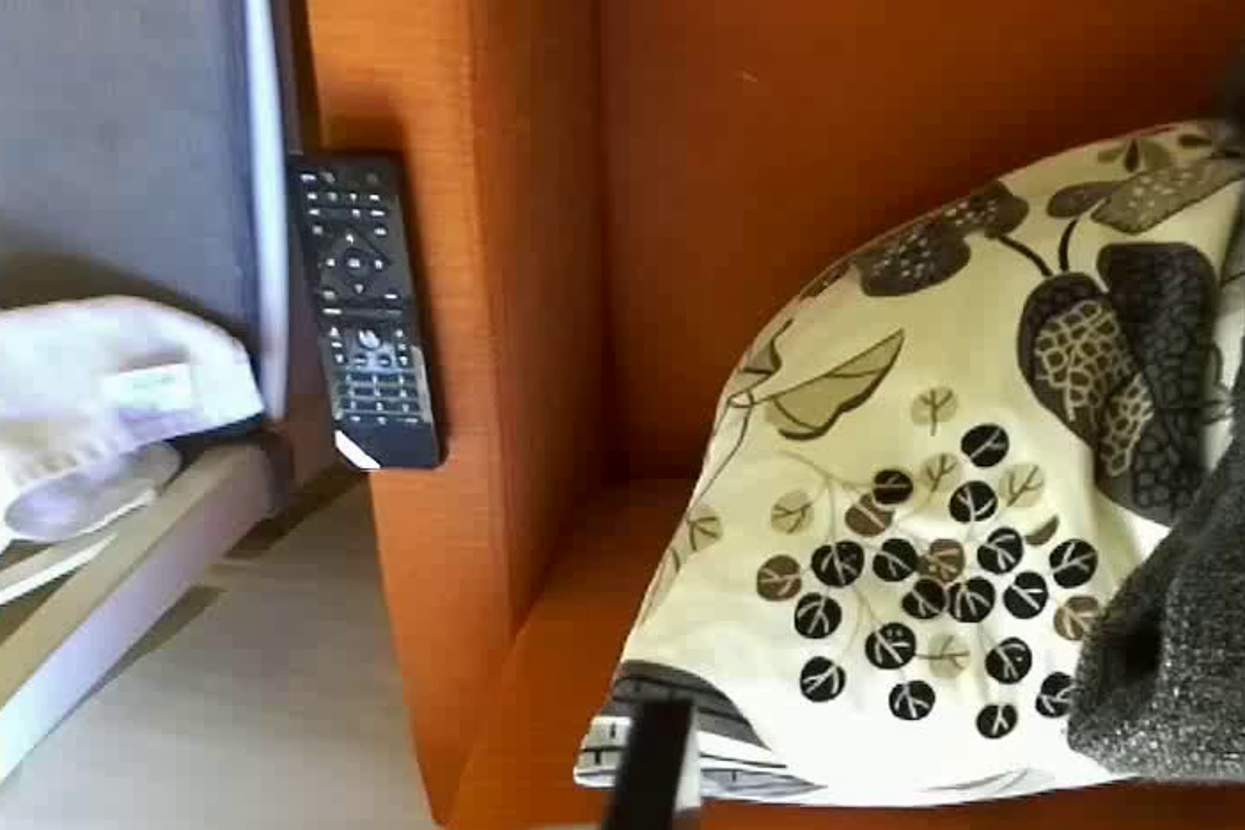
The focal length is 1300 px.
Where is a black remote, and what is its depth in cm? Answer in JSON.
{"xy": [360, 309], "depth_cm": 64.5}
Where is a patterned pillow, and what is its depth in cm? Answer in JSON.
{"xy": [907, 527], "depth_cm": 56.4}
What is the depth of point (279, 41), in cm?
84.9
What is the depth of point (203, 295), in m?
0.880
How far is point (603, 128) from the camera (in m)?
0.815
